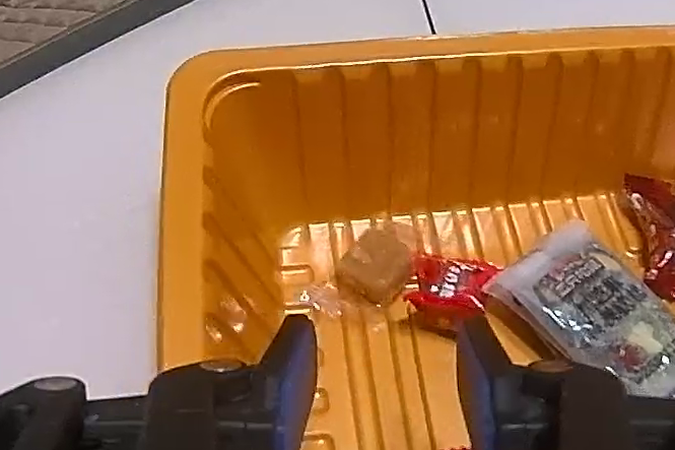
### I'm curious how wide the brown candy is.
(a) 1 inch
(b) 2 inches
a

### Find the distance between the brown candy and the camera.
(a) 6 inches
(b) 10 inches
b

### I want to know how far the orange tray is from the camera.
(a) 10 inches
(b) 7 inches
a

